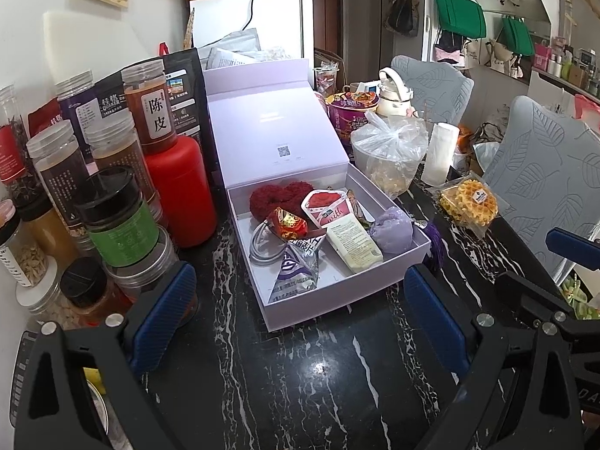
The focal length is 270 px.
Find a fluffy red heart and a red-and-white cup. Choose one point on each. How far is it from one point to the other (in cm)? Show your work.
Fluffy red heart: at (270, 198), depth ≈ 39.6 cm
Red-and-white cup: at (326, 208), depth ≈ 37.9 cm
Difference in the image plane ≈ 8.3 cm
Depth difference = 39.6 - 37.9 = 1.7 cm
Distance = sqrt(difference in the image plane^2 + depth difference^2) = sqrt(8.3^2 + 1.7^2) = 8.5 cm
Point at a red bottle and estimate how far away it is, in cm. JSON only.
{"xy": [181, 190], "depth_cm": 33.0}
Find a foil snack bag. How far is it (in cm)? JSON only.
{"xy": [296, 274], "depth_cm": 28.9}
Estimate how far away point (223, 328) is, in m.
0.277
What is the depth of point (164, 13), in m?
0.737
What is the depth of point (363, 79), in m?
3.344
